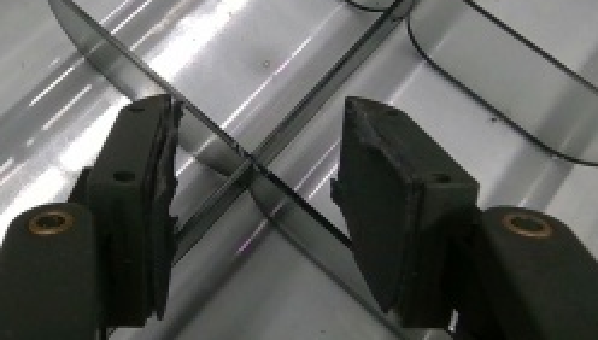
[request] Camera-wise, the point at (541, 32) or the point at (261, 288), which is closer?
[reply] the point at (261, 288)
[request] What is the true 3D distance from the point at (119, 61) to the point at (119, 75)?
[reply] approx. 1.0 centimetres
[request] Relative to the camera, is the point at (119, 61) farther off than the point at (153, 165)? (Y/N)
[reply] Y
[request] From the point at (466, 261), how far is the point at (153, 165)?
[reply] approx. 3.9 centimetres
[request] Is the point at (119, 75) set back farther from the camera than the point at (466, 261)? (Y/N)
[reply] Y
